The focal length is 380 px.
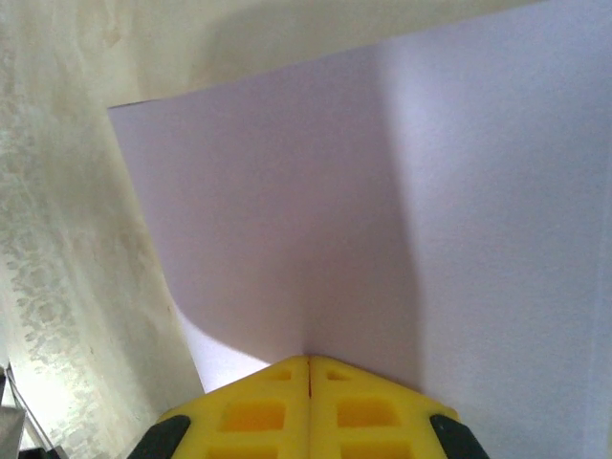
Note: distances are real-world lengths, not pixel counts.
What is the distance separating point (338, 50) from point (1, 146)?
12.01 inches

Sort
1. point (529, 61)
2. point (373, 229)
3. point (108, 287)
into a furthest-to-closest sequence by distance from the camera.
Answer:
point (108, 287) → point (373, 229) → point (529, 61)

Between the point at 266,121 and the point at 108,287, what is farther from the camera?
the point at 108,287

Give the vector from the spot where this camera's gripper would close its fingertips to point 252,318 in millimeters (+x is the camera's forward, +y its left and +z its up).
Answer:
(5, 15, 13)

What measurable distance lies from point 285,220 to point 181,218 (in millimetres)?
37

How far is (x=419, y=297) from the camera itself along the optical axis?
6.9cm

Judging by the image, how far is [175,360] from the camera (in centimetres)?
14.9

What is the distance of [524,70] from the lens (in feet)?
0.168

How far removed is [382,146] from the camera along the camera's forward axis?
6.7 centimetres

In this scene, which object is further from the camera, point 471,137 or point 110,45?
point 110,45

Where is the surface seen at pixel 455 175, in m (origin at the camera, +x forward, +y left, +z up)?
(0.061, -0.024, 0.009)

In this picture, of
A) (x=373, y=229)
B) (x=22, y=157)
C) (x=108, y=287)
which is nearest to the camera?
(x=373, y=229)

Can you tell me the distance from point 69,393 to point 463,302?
1.124 feet

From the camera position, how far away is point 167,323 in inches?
5.74

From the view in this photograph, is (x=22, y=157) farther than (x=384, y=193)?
Yes

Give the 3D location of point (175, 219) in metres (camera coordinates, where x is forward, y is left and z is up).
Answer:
(0.106, 0.037, 0.004)

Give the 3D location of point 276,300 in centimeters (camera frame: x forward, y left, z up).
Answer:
(9.1, 0.7, -1.6)

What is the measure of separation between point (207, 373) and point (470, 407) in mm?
81

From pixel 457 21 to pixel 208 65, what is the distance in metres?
0.063

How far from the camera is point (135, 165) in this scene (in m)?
0.110

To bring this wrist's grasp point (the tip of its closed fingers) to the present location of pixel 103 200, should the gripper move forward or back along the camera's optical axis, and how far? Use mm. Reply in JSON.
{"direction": "forward", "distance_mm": 69}

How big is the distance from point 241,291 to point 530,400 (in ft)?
0.217

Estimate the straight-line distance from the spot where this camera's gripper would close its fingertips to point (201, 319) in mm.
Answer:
39

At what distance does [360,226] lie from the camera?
2.85 inches

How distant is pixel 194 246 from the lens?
0.104m

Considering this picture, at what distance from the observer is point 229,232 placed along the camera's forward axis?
3.72 inches

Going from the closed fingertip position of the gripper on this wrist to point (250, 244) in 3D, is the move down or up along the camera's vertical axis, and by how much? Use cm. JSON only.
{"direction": "up", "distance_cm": 3.3}
